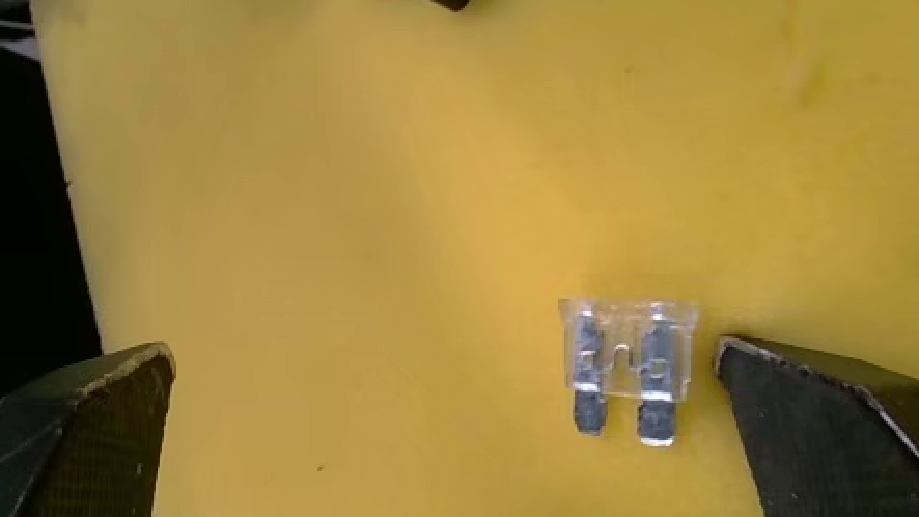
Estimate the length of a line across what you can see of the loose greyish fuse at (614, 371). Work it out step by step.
True size ≈ 1.6 cm
Opposite edges: (566, 370), (690, 375)
Apparent size = sqrt((690 - 566)^2 + (375 - 370)^2) = 124 px
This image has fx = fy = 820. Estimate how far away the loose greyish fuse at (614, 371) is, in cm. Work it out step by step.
Depth = focal length * true size / apparent size = 820 * 1.6 / 124 = 10.6 cm
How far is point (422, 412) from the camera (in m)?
0.134
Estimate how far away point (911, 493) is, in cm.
6.5
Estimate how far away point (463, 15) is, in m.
0.137
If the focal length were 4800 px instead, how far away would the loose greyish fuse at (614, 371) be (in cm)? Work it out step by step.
Depth = focal length * true size / apparent size = 4800 * 1.6 / 124 = 61.9 cm
